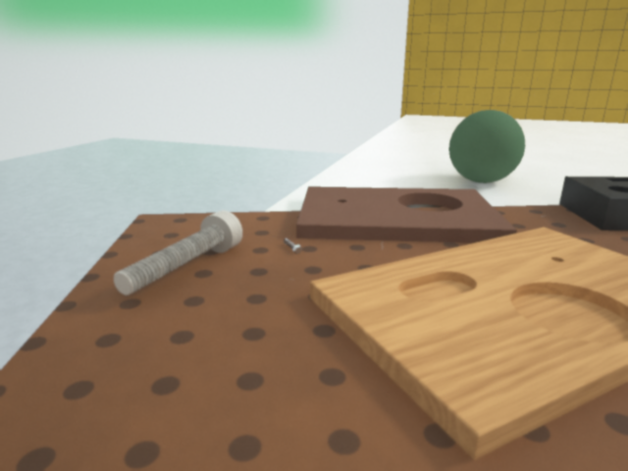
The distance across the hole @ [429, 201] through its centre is 4.6 centimetres.
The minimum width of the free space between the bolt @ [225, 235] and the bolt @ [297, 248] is 2.5 centimetres.
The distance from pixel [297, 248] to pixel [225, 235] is 4.2 centimetres.
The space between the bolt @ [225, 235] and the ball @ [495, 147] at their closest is 23.1 centimetres.
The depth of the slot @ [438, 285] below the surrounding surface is 0.5 centimetres.
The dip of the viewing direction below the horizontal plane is 21°.
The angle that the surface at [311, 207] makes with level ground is 0°.
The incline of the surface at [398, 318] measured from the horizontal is 0°.
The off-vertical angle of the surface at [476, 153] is 2°.
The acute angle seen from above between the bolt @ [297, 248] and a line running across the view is 59°.
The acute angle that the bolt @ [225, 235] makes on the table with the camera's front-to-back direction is 25°.
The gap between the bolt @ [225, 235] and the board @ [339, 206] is 3.6 centimetres.
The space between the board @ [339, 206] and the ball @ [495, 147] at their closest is 4.5 centimetres.
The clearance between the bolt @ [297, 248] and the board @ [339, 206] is 1.1 centimetres.
